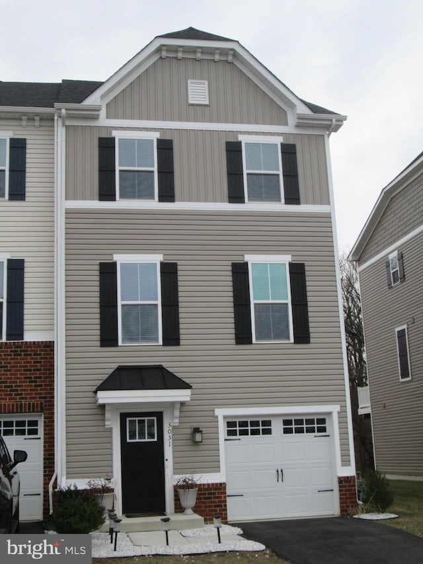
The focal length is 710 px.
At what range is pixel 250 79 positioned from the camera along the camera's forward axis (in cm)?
1642

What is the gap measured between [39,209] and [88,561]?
889 cm

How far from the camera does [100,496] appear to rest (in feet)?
43.5

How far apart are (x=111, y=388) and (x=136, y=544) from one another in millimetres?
3161

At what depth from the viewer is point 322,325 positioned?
15398 mm

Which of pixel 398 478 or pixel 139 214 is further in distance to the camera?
pixel 398 478

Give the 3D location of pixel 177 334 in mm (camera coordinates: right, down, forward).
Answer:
(-708, 1100, 14703)

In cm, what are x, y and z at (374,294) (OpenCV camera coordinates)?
(558, 43, 2423)

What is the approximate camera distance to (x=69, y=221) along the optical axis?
14.9 m

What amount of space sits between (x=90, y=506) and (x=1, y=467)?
11.3ft

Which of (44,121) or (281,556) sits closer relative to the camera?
(281,556)

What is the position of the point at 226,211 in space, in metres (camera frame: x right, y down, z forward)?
(0.33, -1.54, 15.59)

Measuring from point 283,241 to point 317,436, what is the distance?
14.0ft

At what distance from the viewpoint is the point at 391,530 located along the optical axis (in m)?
12.4

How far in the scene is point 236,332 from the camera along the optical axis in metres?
15.0

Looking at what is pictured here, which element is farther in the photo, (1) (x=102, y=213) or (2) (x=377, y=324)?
(2) (x=377, y=324)

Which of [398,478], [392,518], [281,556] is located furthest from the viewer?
[398,478]

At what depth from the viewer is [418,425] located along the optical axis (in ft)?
68.8

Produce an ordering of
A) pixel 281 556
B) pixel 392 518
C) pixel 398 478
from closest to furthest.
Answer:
pixel 281 556 < pixel 392 518 < pixel 398 478

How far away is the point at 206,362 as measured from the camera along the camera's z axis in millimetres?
14727

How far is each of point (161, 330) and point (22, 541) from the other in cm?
689

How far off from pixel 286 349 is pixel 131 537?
512cm

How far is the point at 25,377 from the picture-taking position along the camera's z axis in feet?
48.3
